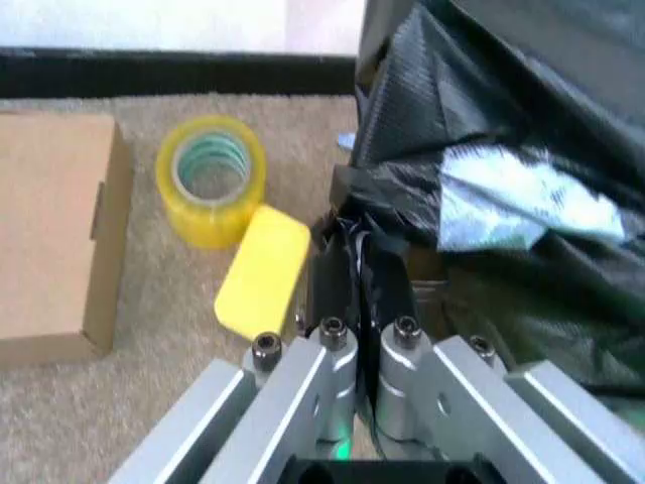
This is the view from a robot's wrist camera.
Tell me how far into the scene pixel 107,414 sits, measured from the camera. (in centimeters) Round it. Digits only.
30
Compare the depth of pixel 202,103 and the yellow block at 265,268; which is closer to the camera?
yellow block at 265,268
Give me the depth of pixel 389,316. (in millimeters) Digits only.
96
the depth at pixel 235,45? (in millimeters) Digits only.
438
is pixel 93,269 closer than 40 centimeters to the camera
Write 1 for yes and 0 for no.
1
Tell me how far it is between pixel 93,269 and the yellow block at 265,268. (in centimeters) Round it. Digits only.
16
